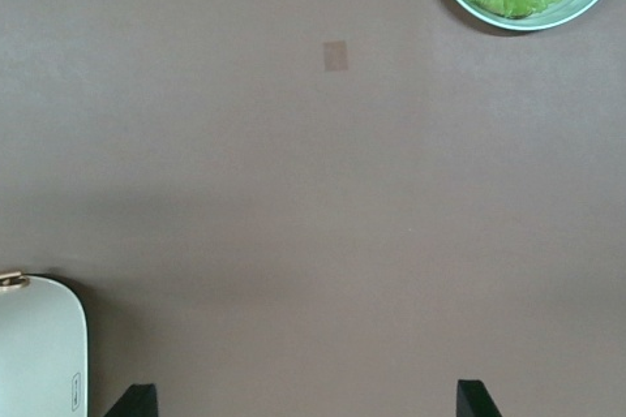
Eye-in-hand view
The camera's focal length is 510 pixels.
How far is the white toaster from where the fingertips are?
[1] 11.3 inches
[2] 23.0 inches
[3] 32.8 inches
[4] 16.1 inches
4
